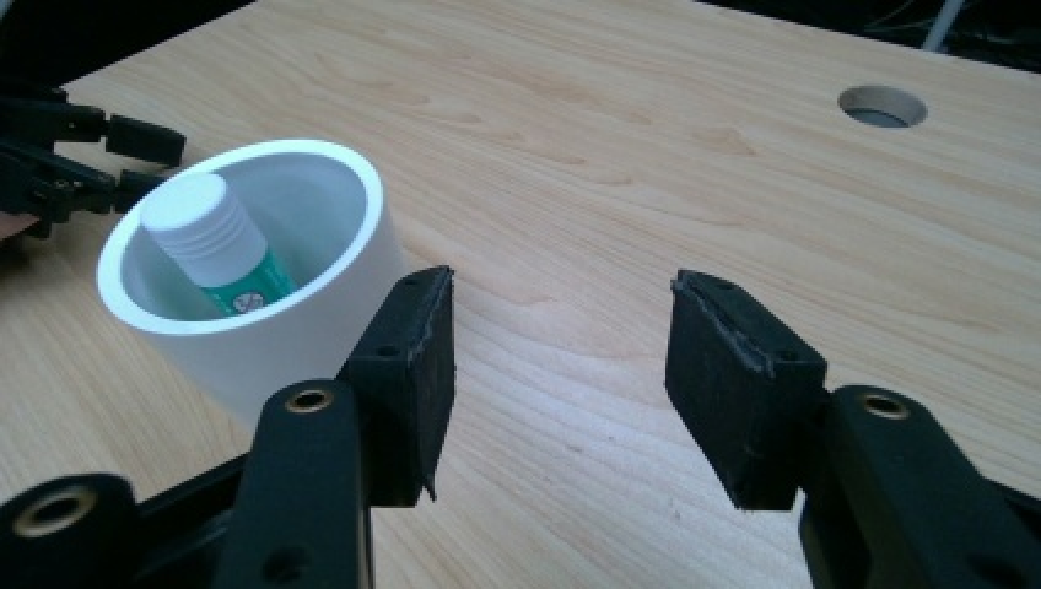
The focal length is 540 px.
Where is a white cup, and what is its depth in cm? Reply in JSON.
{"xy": [305, 185], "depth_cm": 19.7}
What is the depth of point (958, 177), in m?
0.289
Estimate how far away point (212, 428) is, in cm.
22.6
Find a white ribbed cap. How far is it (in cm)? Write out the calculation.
Position in the image: (197, 222)
Endpoints: (169, 182), (236, 279)
Apparent span = √((236 - 169)² + (279 - 182)²) = 118 px
True span ≈ 3.4 cm
Distance = focal length · true span / apparent span = 540 · 3.4 / 118 = 15.6 cm
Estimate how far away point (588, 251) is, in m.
0.275
